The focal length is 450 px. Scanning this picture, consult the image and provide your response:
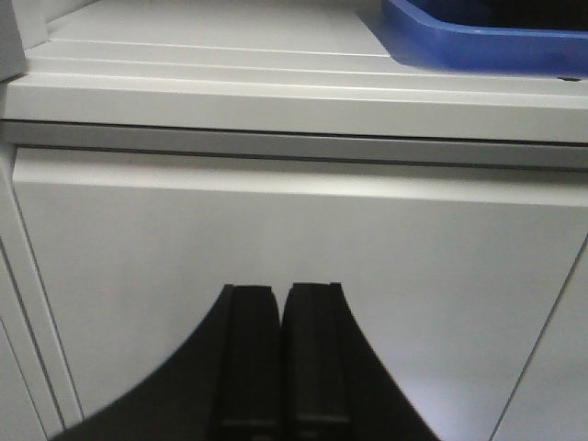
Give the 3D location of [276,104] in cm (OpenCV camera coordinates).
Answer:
(-0.5, -6.3, 29.7)

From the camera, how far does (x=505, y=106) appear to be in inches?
11.61

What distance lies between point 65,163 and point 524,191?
33.1cm

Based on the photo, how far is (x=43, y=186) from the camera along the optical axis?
33.4cm

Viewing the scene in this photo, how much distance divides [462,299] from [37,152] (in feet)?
1.142

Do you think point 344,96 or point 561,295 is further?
point 561,295

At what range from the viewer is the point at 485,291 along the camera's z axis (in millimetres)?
369

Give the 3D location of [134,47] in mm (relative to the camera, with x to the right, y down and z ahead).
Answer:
(-119, -122, 364)

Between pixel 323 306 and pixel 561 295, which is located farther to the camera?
pixel 561 295

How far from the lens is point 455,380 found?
42.4 cm

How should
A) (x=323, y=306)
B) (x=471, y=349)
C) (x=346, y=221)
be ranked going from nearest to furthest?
(x=323, y=306) < (x=346, y=221) < (x=471, y=349)

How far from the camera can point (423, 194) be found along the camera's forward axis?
328 millimetres

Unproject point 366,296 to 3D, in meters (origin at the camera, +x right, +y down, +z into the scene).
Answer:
(0.068, 0.079, 0.375)

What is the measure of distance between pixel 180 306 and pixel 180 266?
4.3cm

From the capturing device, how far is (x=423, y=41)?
321 millimetres

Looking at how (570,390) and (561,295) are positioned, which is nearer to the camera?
(561,295)

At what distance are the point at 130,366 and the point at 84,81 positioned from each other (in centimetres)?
26.8

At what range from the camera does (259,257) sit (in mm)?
360

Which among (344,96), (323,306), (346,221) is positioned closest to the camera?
(323,306)

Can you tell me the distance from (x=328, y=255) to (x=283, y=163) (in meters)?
0.083

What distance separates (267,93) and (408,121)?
0.095 meters

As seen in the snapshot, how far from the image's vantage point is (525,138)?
30.6cm

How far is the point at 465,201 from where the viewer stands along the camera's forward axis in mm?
328
